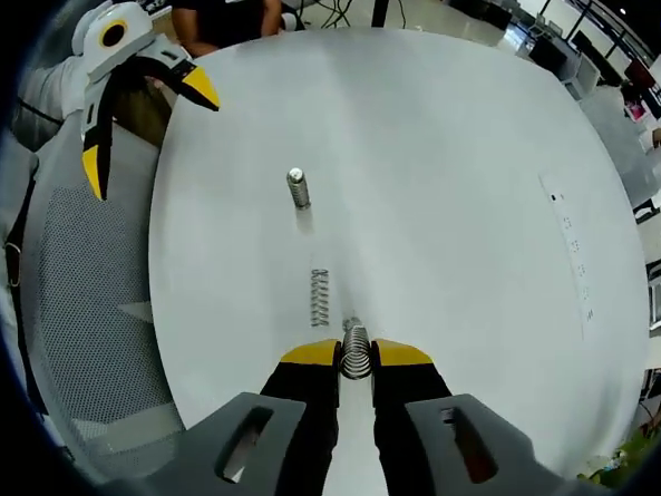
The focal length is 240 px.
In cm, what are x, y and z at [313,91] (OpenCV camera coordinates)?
(-2.8, -22.2, 28.6)

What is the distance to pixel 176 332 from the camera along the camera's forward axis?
203mm

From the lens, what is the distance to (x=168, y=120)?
28.5 centimetres

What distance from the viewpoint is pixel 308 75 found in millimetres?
298

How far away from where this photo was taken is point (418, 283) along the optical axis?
217 mm

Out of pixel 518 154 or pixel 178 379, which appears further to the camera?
pixel 518 154

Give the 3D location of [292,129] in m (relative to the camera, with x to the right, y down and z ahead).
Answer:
(-0.049, -0.146, 0.266)

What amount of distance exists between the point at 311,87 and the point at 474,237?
30.1 centimetres

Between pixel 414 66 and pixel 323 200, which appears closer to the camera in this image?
pixel 323 200

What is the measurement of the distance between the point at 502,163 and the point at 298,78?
333 mm

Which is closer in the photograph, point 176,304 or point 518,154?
point 176,304

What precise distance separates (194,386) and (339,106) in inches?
14.99

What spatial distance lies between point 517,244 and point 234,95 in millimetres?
453

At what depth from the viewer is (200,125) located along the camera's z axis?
27.4 centimetres

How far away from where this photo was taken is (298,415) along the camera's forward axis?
52 mm

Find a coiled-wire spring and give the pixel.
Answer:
(358, 341)

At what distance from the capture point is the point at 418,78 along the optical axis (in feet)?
0.993

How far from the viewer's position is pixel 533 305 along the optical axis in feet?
0.679
